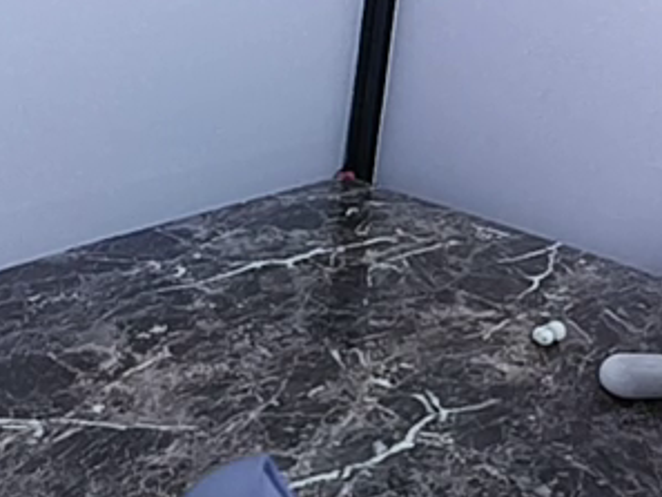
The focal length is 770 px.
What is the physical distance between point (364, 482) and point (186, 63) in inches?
19.92

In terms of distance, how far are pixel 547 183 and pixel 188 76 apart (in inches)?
17.00

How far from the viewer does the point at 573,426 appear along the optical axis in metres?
0.463

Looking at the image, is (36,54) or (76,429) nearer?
(76,429)

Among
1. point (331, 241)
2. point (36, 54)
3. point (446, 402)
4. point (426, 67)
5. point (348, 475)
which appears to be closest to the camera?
point (348, 475)

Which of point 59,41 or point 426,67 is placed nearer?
point 59,41

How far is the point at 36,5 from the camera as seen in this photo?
0.601 meters

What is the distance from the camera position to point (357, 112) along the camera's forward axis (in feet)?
3.307

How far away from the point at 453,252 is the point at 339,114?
328 millimetres

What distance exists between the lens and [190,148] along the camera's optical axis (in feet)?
2.605

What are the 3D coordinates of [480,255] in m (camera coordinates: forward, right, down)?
(0.748, 0.148, 0.006)

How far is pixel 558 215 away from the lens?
88.5 cm

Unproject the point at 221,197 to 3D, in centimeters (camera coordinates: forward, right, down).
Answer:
(85.6, -12.3, -5.8)

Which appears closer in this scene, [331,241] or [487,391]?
[487,391]

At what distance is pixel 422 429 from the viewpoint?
448 millimetres

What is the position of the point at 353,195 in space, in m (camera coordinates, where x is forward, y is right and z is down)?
(0.896, 0.026, -0.063)

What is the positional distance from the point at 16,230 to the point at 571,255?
0.550m

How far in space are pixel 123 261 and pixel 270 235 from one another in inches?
6.15

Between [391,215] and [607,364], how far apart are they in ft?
1.225

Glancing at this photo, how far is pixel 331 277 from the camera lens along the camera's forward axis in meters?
0.657

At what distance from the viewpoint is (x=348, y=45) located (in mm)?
965

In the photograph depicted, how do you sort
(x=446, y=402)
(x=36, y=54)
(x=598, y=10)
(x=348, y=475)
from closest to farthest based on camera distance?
(x=348, y=475) < (x=446, y=402) < (x=36, y=54) < (x=598, y=10)

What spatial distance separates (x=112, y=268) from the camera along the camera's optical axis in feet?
2.066
